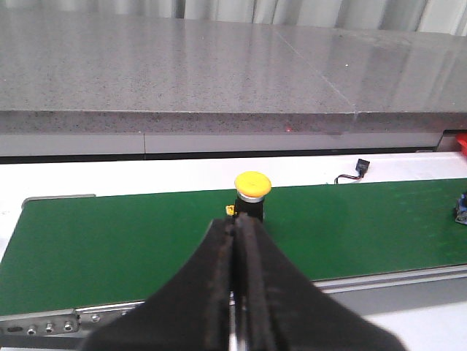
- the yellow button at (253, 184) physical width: 1.5 in
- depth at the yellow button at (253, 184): 14.9 in
